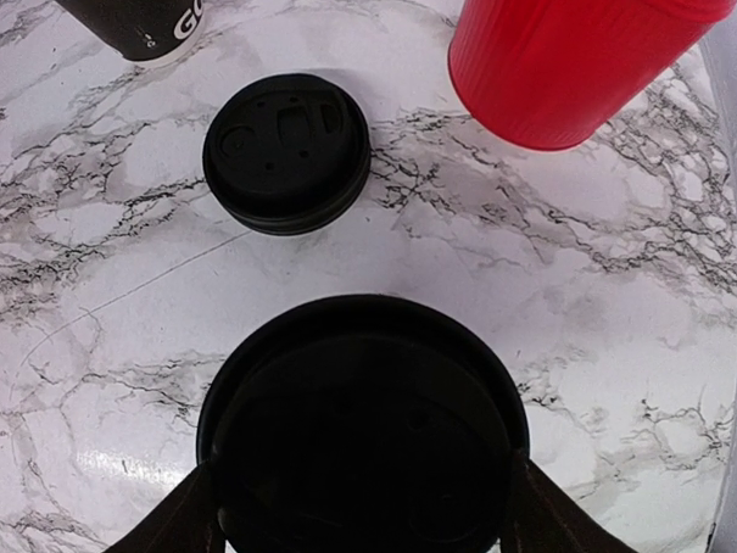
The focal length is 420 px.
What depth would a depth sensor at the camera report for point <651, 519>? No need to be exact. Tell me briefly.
Roughly 201mm from the viewpoint.
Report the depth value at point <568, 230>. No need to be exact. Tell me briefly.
219mm from the camera.
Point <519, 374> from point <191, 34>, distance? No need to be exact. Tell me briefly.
Looks like 280mm.
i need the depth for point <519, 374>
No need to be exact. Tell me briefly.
211mm or so.
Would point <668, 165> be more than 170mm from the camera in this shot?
yes
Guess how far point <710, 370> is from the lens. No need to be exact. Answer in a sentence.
It's about 211mm away.
